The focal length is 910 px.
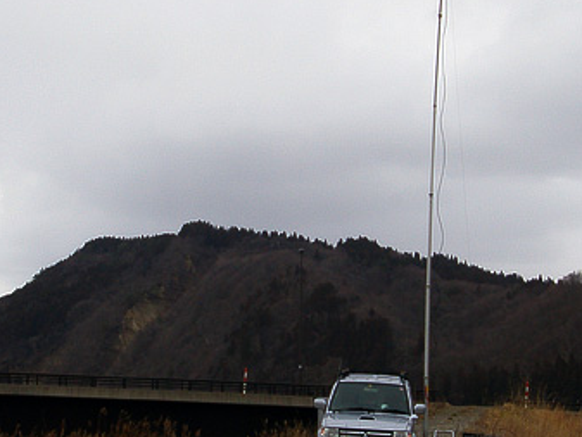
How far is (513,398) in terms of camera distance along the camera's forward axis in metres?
40.0

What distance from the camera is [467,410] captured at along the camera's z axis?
41.1 meters

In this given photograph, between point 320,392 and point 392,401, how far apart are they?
29.4 m

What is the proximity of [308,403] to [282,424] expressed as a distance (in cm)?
164

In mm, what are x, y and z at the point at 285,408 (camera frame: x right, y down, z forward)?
(-290, 9454, 45235)

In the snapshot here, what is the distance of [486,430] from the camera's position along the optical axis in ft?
84.9

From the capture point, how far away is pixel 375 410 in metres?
18.2

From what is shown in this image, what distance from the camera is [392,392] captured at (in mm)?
18661

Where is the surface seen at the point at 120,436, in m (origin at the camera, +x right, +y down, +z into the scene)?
(-4.40, 5.61, 23.02)

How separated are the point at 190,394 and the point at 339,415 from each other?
28.9m

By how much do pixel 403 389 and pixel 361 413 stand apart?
4.32ft

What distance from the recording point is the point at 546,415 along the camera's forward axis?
2853 cm

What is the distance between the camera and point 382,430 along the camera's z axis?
16884 millimetres

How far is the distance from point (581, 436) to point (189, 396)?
23.8m

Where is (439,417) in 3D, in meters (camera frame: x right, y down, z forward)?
(5.88, 7.95, 37.00)

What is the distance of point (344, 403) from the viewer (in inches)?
723

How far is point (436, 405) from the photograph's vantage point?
4414 cm
